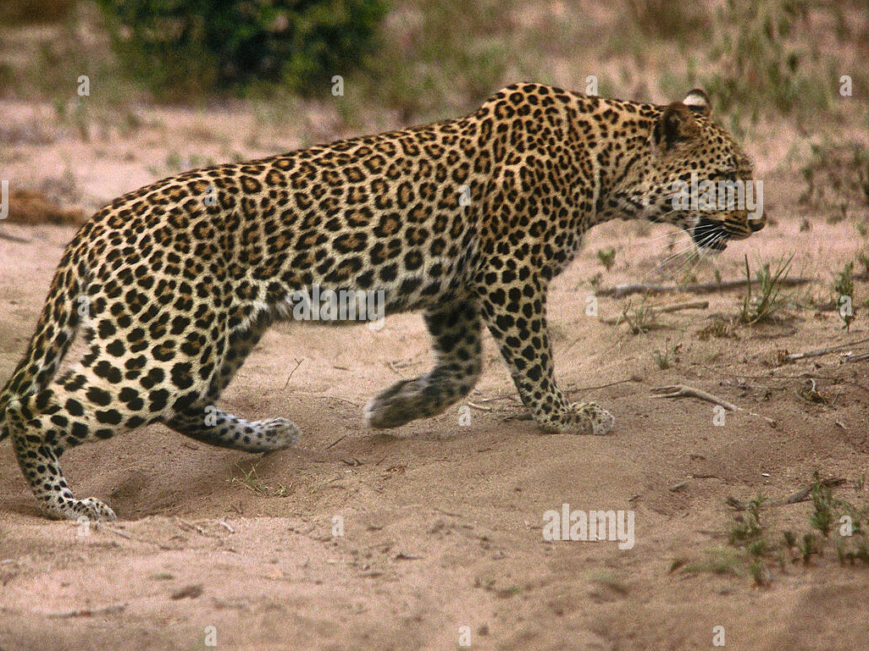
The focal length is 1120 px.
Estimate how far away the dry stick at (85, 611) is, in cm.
434.4
